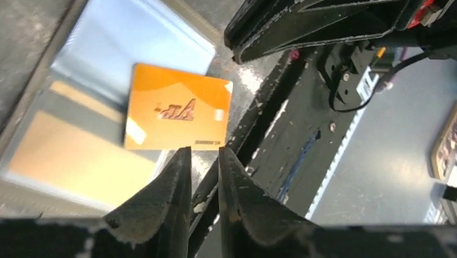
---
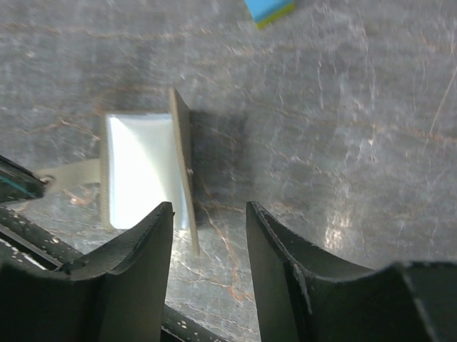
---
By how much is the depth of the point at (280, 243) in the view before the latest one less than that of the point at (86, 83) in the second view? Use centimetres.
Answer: 25.0 cm.
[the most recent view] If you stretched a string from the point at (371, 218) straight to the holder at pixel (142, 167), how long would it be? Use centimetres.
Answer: 18.3 cm.
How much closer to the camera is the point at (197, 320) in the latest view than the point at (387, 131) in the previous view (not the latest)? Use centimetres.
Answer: 23.2 cm.
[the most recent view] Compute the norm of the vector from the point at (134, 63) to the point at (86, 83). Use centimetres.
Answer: 5.5 cm.
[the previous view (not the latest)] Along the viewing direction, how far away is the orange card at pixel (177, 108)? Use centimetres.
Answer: 24.1 cm.
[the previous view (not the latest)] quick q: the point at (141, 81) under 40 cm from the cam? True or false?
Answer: True.
